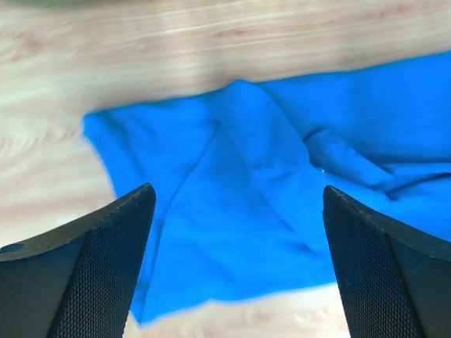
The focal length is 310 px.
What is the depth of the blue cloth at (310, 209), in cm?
28.5
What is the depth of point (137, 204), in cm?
12.4
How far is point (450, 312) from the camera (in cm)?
6.0
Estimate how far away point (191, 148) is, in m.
0.28
